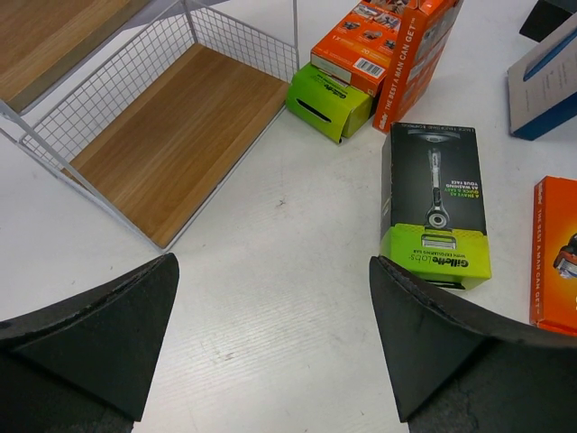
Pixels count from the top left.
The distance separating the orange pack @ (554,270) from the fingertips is 14.1 inches.
